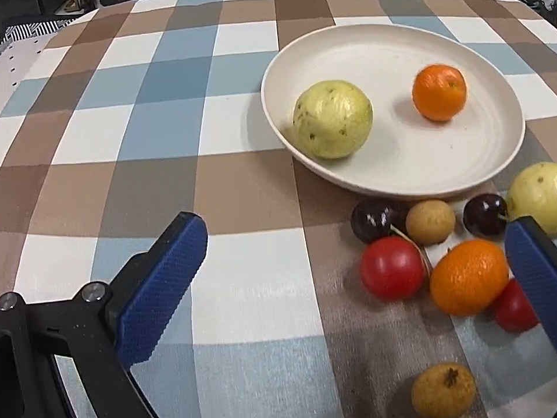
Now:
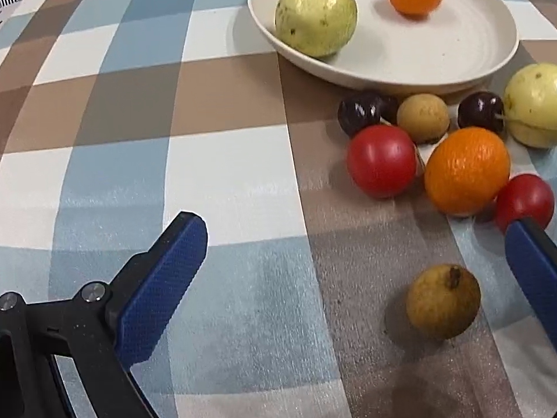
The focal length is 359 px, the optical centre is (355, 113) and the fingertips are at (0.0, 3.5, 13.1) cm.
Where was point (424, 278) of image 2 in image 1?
[426, 376]
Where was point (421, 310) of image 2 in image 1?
[423, 402]
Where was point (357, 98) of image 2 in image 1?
[369, 208]
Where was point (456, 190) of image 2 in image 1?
[457, 301]
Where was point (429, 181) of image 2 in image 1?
[434, 290]
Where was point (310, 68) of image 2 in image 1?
[324, 176]
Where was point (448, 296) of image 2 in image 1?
[446, 392]
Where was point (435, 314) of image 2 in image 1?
[434, 407]
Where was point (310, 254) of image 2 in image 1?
[327, 351]
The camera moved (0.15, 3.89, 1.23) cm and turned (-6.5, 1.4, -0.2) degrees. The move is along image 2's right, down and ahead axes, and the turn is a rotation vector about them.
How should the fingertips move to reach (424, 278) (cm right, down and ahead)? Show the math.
Same point in image 1: (426, 376)
Lens distortion: too large to triangulate
Depth by eye ≈ 12.6 cm
Right of the camera ≈ 2.7 cm
Down from the camera ≈ 6.4 cm
From the fingertips = (right, down, depth) - fingertips = (2.7, 6.4, 12.6) - (0.0, 3.5, 13.1) = (2.7, 2.9, -0.5) cm
Between the fingers? no
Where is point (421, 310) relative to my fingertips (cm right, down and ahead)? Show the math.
Same point in image 1: (423, 402)
Lens distortion: too large to triangulate
Depth by eye ≈ 11.6 cm
Right of the camera ≈ 2.5 cm
Down from the camera ≈ 7.2 cm
From the fingertips = (right, down, depth) - fingertips = (2.5, 7.2, 11.6) - (0.0, 3.5, 13.1) = (2.5, 3.7, -1.5) cm
Between the fingers? no
